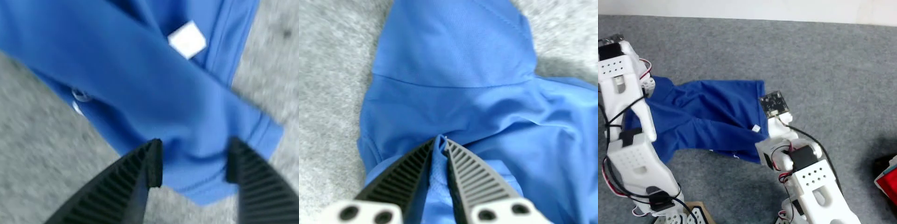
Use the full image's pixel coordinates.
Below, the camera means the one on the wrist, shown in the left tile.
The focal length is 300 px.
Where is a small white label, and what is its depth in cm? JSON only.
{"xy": [186, 40], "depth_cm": 18.4}
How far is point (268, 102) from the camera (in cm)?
19.0
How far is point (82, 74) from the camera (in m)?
0.186
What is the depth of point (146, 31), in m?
0.184
